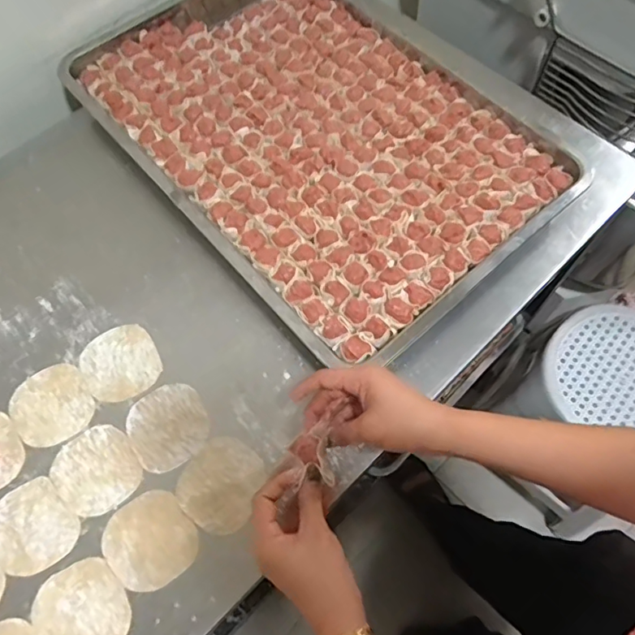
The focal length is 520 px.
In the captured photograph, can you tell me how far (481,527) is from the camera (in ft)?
3.468

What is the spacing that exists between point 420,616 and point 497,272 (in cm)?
90.3

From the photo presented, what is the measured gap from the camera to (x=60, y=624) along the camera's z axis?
1.530 feet

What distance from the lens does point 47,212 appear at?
652 mm

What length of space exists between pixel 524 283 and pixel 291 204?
28.2 cm

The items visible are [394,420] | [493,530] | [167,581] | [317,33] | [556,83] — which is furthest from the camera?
[493,530]

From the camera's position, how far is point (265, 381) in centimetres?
54.9

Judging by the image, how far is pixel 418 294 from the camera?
21.56 inches

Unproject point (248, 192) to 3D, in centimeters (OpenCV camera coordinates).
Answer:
(-8.0, -14.6, 60.9)

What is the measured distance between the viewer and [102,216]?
2.119ft

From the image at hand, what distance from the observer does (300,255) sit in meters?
0.568

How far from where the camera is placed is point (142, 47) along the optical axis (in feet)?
2.338

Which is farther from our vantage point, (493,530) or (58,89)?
(493,530)

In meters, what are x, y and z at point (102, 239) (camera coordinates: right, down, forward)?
(-0.257, -0.094, 0.634)

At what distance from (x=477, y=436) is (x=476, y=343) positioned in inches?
6.98

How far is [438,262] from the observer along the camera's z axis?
56.1 cm

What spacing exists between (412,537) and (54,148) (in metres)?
1.061

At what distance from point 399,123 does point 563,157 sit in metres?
0.199

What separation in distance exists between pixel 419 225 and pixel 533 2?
0.502m

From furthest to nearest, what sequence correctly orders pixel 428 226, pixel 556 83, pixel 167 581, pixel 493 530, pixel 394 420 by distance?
pixel 493 530, pixel 556 83, pixel 428 226, pixel 167 581, pixel 394 420

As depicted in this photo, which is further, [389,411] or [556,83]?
[556,83]

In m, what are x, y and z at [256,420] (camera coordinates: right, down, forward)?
(-0.061, 0.104, 0.533)

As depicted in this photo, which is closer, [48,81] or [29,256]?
[29,256]
